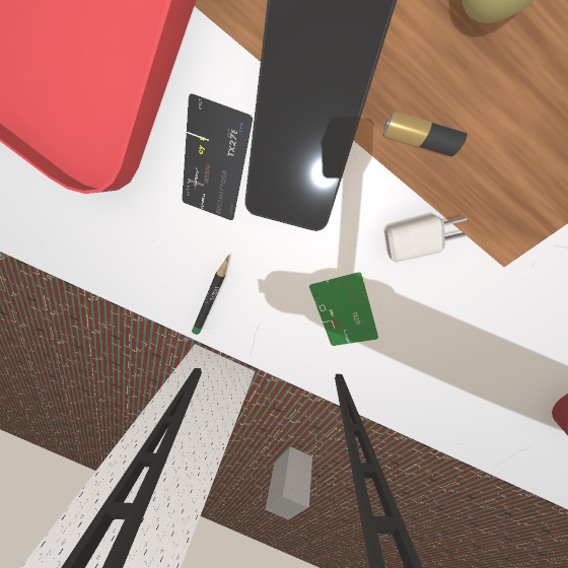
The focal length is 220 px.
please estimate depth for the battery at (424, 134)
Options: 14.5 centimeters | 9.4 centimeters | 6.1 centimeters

14.5 centimeters

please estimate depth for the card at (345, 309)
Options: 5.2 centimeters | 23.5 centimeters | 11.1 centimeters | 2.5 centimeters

23.5 centimeters

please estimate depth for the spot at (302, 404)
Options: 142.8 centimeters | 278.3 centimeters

142.8 centimeters

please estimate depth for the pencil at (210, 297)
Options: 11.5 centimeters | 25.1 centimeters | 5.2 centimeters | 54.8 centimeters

25.1 centimeters

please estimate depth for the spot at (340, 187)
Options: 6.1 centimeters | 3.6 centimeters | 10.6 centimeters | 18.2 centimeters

18.2 centimeters

